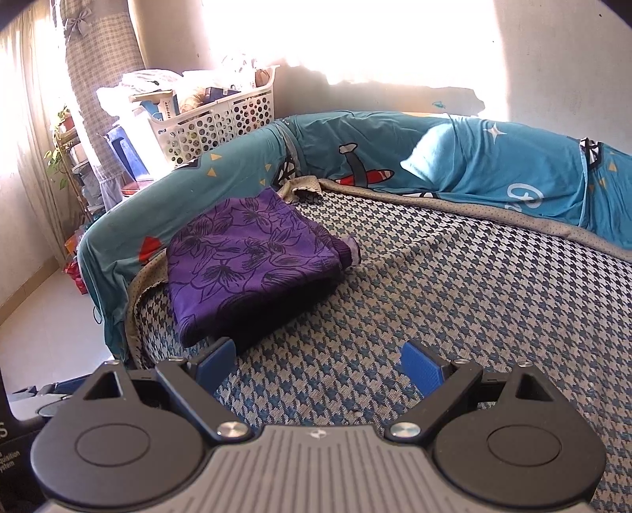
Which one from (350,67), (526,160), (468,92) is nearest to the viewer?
(526,160)

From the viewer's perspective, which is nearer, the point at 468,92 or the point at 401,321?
the point at 401,321

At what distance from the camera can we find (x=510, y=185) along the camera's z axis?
18.21 inches

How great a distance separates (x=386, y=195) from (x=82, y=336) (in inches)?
55.24

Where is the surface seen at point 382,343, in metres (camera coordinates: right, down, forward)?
(0.078, 0.085, 0.348)

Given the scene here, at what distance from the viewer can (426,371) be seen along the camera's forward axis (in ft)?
0.338

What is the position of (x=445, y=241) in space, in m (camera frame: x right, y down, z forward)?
(0.211, -0.054, 0.459)

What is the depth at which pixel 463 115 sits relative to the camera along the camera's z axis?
0.523 meters

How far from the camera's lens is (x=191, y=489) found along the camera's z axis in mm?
37

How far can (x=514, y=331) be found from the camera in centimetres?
31.3

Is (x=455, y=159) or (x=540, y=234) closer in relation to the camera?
(x=540, y=234)

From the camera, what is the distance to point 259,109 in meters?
0.697

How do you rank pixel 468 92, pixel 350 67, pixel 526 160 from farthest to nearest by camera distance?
pixel 350 67
pixel 468 92
pixel 526 160

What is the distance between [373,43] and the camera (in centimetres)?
52.8

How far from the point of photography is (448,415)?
62 mm

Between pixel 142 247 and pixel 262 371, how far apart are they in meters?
0.339

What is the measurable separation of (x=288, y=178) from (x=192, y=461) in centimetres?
74.5

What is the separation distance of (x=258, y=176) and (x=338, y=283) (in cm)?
38.2

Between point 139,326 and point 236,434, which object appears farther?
point 139,326

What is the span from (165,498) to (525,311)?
425 millimetres

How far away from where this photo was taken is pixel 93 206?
1313 mm

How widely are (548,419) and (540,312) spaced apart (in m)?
0.369

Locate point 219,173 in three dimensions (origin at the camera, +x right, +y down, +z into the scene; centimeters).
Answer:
(-21.2, -21.3, 57.9)
